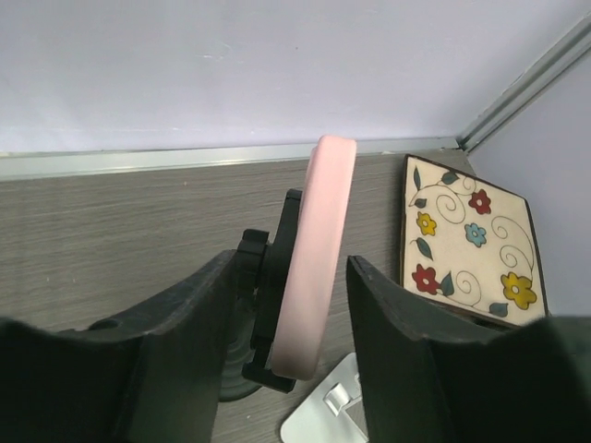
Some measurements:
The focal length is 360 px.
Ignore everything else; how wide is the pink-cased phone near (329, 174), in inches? 0.4 inches.
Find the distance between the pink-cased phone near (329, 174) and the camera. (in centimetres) 10.3 centimetres.
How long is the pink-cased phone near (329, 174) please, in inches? 2.7 inches.
